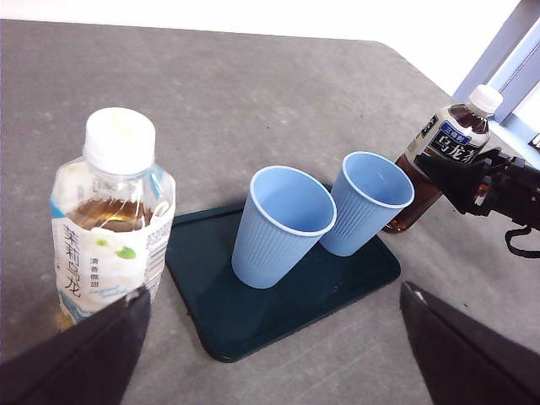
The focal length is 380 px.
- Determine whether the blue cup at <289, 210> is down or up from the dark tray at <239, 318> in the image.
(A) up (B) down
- (A) up
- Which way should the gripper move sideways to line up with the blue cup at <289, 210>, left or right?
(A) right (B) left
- (A) right
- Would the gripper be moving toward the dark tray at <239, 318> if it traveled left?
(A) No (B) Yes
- (B) Yes
